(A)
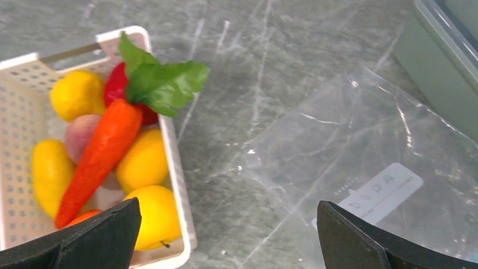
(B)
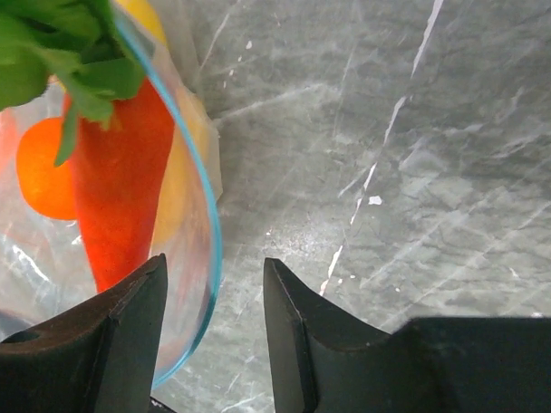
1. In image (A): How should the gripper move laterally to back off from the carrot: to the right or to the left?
right
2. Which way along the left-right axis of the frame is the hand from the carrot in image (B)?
right
